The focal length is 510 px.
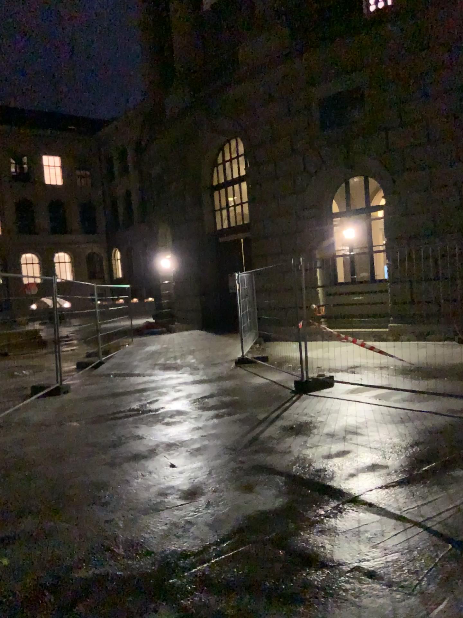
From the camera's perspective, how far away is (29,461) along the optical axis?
4.89 meters

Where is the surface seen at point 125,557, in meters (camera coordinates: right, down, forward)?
(-0.61, 1.48, 2.98)

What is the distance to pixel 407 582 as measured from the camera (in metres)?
2.60

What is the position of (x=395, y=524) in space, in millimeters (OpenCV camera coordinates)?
(1035, 1389, 3227)

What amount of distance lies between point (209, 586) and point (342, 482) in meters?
1.59

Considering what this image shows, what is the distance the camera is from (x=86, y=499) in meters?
3.87

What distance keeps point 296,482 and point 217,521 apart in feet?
2.81

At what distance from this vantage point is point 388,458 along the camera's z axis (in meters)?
4.39

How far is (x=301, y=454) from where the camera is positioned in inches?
183

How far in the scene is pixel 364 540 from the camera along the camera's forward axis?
302cm

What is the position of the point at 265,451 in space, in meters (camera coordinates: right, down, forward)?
(0.32, 1.38, 4.78)

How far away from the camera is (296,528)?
3225mm

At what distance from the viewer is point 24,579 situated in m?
2.81

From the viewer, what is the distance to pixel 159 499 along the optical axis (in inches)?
149
